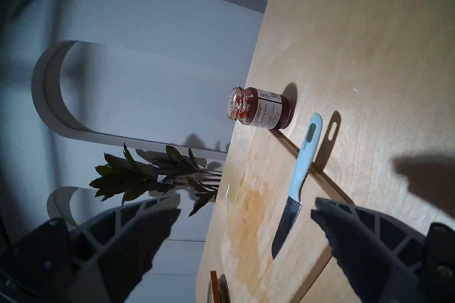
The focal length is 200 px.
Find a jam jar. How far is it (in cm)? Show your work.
Position in the image: (255, 107)
Edges: (256, 126), (265, 90)
Apparent span = √((265 − 256)² + (126 − 90)²) = 37 px
Real span ≈ 5.3 cm
Depth = focal length × real span / apparent span = 200 × 5.3 / 37 = 28.6 cm
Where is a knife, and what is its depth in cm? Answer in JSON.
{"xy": [309, 146], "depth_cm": 21.5}
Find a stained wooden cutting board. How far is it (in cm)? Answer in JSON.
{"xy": [266, 287], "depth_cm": 26.2}
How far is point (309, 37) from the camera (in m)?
0.290
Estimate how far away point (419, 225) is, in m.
0.120
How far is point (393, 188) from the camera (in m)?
0.146
